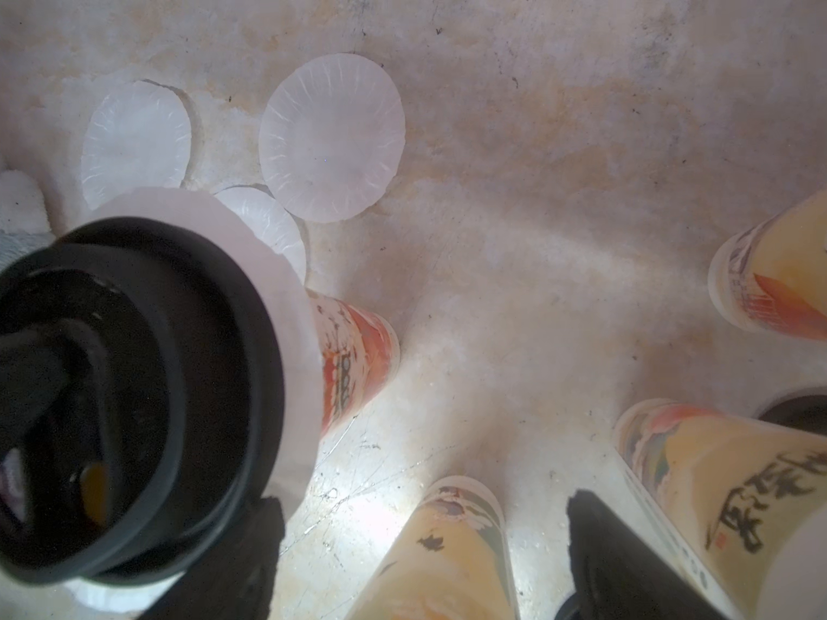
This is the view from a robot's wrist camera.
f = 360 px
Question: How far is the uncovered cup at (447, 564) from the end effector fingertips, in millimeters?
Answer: About 65 millimeters

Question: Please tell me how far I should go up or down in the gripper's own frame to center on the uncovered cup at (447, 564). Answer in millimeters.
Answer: 58 millimeters down

